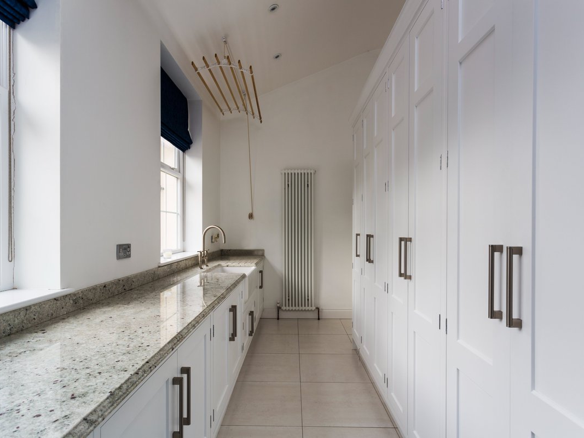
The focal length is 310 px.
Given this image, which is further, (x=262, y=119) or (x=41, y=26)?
(x=262, y=119)

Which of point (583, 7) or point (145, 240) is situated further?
point (145, 240)

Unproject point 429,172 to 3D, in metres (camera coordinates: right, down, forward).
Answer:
(0.63, -0.21, 1.43)

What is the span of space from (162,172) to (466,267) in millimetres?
2721

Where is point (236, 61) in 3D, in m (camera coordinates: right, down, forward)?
(-0.59, -1.67, 3.28)

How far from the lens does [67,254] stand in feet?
4.48

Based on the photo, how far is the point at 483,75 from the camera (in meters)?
1.03

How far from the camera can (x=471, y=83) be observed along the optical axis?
43.3 inches

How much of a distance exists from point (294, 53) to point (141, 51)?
83.9 inches

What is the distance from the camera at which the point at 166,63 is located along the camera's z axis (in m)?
2.64

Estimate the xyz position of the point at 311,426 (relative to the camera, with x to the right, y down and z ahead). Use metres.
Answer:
(0.12, 1.33, 1.99)

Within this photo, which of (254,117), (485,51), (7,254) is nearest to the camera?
(485,51)

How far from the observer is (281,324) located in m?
4.08

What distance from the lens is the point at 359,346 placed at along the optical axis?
2994mm

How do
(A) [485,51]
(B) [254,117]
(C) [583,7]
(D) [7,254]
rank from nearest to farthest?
(C) [583,7] < (A) [485,51] < (D) [7,254] < (B) [254,117]

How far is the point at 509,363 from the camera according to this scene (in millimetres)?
884

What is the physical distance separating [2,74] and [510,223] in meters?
1.94

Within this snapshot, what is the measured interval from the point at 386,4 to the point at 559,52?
3.28 m

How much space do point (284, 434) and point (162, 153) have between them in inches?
100

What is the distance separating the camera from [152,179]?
2.23 m

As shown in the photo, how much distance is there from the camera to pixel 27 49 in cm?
131

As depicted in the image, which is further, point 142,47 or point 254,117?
point 254,117

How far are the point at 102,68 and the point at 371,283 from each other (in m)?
2.29
